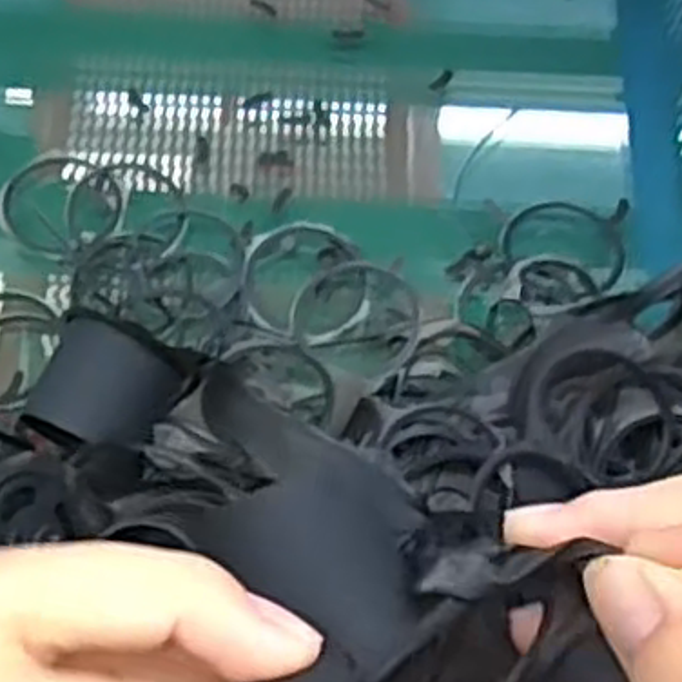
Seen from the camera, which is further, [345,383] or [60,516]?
[345,383]

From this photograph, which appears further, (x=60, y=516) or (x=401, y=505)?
(x=401, y=505)

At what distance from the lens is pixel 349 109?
0.75 metres

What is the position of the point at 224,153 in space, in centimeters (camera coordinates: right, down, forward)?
(-7.1, -11.4, 69.3)

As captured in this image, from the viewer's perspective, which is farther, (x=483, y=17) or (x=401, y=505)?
(x=483, y=17)

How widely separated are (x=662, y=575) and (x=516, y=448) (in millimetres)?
100

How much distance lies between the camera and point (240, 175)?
683mm

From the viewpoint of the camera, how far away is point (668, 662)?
170 millimetres

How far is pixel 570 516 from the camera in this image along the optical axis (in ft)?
0.67

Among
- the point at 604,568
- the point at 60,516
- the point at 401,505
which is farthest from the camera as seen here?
the point at 401,505

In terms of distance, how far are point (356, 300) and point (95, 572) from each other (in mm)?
176

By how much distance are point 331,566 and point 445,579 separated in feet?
0.06

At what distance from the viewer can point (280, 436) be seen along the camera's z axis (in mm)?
288

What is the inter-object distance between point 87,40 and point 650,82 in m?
0.42

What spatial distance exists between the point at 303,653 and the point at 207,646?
14mm

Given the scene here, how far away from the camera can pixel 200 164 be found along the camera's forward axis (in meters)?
0.68

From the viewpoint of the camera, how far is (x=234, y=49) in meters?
0.79

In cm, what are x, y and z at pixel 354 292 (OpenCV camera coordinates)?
(0.4, -1.4, 32.3)

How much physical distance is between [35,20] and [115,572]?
679 millimetres

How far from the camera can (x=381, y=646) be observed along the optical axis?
0.18 metres

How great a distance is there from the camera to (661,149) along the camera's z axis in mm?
501

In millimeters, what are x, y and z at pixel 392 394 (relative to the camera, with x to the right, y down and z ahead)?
(14, 14, 308)

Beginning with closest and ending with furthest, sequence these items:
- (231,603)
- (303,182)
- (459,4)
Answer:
(231,603), (303,182), (459,4)
